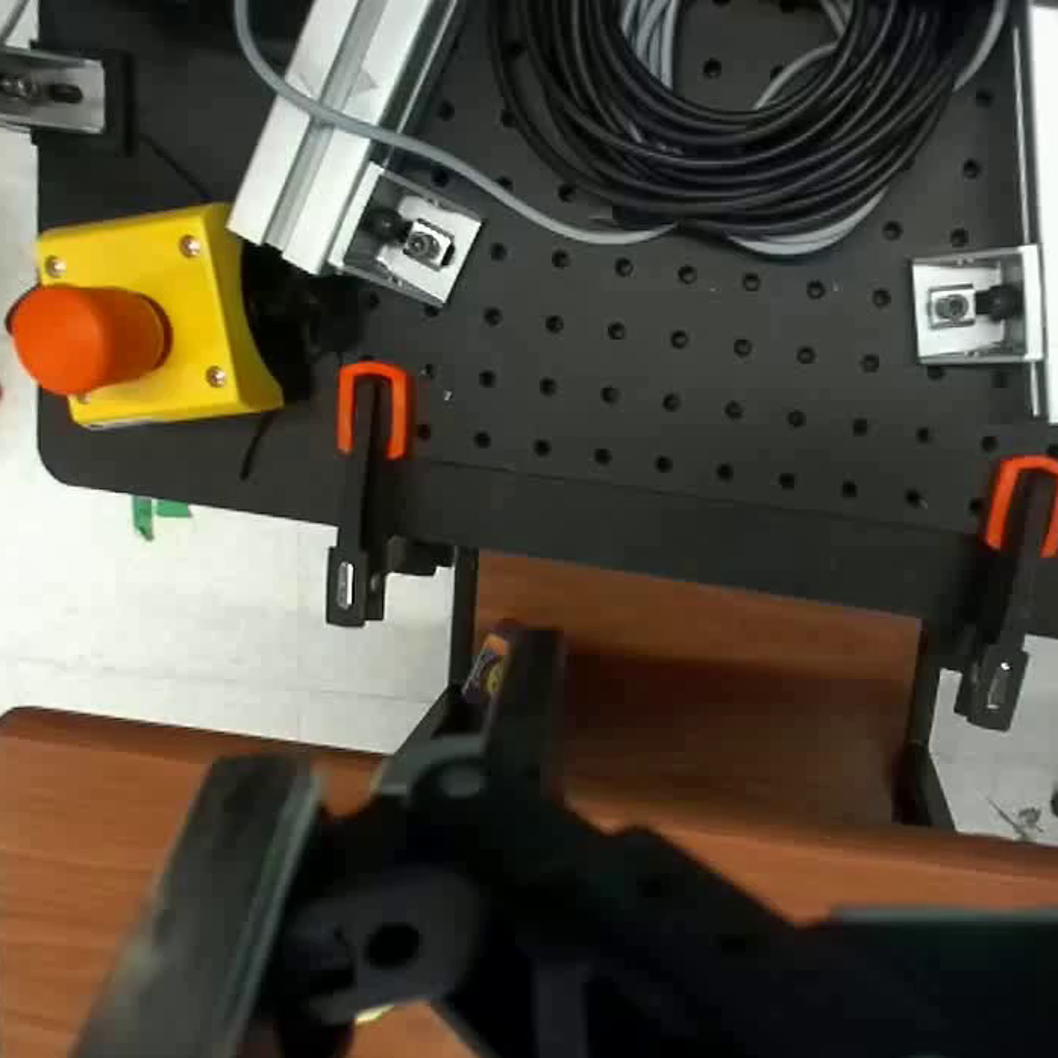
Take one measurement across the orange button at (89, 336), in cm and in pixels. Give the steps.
True span ~ 3.8 cm
Edge pixels: (89, 287), (89, 393)
Apparent span = 393 - 287 = 106 px
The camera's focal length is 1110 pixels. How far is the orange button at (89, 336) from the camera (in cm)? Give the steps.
Depth = focal length * true span / apparent span = 1110 * 3.8 / 106 = 39.8 cm
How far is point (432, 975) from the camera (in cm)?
11.4
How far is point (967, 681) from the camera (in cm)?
42.3
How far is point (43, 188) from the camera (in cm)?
45.6
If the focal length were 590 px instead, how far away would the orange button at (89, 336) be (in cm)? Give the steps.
Depth = focal length * true span / apparent span = 590 * 3.8 / 106 = 21.2 cm
